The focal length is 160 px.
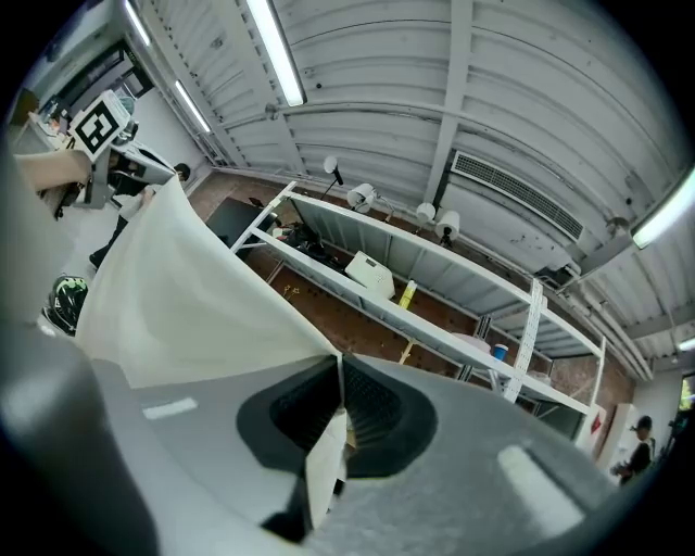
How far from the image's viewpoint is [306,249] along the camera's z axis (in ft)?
3.136

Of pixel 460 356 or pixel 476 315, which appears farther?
pixel 476 315

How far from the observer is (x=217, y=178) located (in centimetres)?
323.0

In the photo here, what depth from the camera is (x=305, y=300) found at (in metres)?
1.535

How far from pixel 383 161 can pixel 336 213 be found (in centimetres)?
105.8

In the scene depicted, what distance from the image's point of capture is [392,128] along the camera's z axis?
46.54 inches

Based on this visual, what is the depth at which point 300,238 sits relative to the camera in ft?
3.881

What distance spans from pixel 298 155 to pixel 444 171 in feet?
6.645

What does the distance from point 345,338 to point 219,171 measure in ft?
16.694

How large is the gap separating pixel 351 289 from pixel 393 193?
1600 mm

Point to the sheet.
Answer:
(185, 293)

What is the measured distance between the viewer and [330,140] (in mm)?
1640

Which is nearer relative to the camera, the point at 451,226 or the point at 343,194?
the point at 451,226

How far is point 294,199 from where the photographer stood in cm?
123.2

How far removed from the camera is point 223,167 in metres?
3.133

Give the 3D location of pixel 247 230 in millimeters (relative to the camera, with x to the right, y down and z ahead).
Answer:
(-759, -342, 1145)

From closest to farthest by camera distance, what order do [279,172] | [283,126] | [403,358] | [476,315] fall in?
[403,358] → [476,315] → [283,126] → [279,172]

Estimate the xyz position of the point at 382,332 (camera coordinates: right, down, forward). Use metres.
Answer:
(0.317, 0.485, 1.303)
